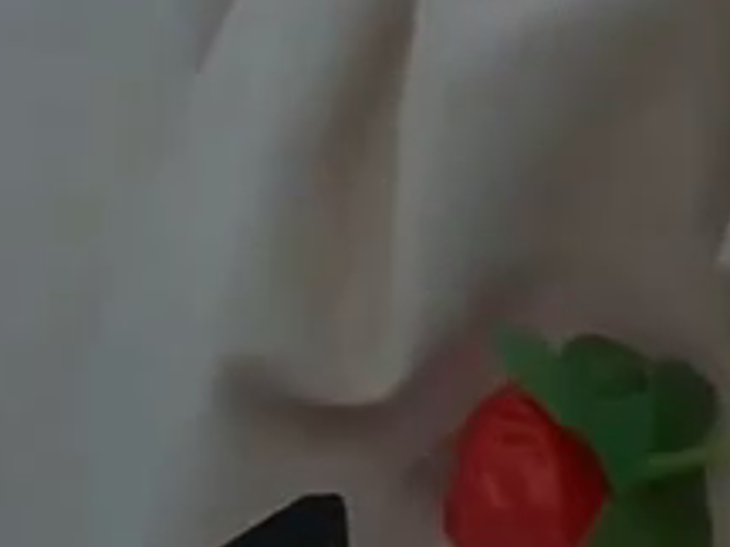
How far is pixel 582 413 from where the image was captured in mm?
118

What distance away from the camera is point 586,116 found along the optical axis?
119 mm

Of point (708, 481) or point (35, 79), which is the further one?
point (35, 79)

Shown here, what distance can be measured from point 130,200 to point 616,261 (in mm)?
69

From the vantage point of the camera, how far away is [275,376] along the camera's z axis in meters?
0.13

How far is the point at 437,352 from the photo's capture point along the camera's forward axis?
13.2cm

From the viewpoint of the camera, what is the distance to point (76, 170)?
0.16 metres

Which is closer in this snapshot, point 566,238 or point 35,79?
point 566,238

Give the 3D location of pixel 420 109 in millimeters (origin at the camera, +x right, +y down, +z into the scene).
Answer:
(7, -18, 122)

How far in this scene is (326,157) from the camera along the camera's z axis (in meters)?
0.13

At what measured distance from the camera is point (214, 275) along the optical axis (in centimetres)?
13.1

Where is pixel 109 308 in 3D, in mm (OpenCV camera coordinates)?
(-32, 5, 147)

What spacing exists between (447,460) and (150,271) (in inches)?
1.73

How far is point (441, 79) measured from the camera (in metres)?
0.12

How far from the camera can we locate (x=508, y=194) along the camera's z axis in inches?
4.79

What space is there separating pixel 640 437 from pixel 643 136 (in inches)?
1.32

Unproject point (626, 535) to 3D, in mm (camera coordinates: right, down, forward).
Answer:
(29, 29, 117)

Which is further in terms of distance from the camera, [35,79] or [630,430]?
[35,79]

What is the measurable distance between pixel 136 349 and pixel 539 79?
0.06 meters

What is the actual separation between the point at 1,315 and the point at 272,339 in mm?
58

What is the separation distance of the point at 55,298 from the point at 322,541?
81mm
